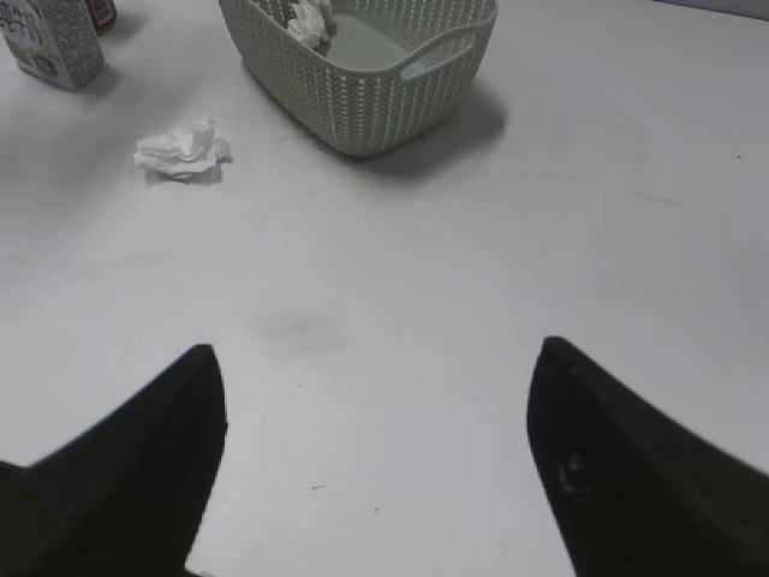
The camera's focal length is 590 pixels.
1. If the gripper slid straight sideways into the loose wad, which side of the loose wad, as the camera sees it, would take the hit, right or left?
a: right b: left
a
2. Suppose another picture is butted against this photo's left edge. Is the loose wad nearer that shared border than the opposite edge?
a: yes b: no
a
